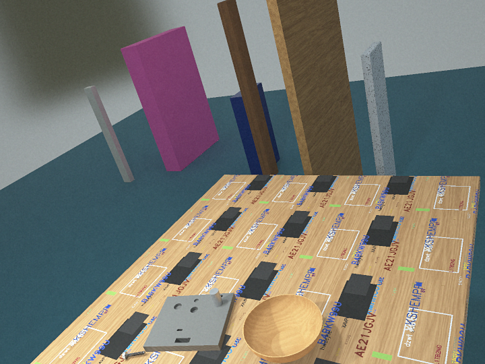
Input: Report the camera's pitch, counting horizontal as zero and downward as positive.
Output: roughly 25°
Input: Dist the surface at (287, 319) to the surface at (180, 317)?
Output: roughly 216 mm
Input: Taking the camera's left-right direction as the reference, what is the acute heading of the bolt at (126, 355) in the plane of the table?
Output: roughly 2°
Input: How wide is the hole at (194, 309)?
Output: roughly 16 mm
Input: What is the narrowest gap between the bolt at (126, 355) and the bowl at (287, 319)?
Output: roughly 204 mm
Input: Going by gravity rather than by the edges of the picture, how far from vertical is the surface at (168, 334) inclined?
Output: roughly 90°
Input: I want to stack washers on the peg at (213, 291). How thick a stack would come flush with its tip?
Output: roughly 33 mm
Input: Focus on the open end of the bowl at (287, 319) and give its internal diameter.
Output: roughly 132 mm
